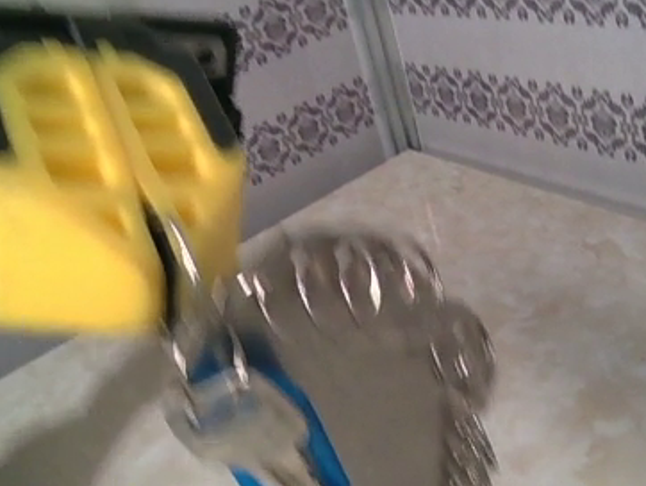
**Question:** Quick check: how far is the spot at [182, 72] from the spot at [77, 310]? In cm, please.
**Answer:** I get 6.3 centimetres.

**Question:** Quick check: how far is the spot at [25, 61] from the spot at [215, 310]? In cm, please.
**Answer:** I get 6.7 centimetres.

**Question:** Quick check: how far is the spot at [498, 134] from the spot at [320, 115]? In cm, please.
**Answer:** I get 23.4 centimetres.

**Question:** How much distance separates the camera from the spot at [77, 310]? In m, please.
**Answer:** It's about 0.131 metres away.

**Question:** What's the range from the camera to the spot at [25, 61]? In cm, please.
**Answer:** 15.0 centimetres.

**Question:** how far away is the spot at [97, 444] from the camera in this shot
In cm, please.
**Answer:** The depth is 60.5 centimetres.

